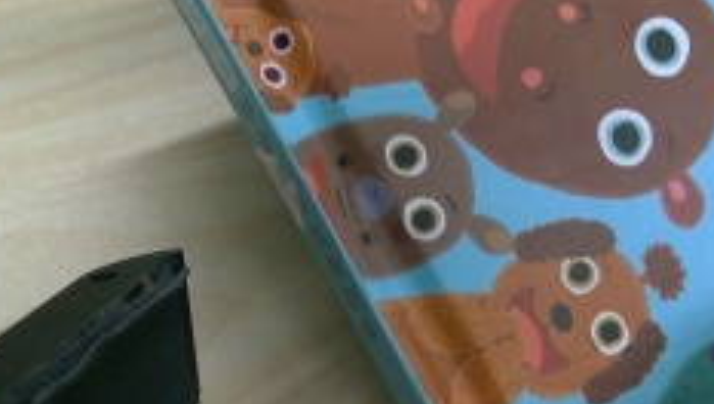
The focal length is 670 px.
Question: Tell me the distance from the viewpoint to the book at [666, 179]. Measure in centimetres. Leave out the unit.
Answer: 8.6

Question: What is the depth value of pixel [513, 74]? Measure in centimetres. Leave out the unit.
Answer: 8.7

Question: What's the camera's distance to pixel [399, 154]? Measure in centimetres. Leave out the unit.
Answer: 8.7

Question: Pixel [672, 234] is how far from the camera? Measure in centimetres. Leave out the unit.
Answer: 8.5

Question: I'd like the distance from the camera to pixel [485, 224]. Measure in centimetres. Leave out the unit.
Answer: 8.6

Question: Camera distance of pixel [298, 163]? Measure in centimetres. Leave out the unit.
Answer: 9.0

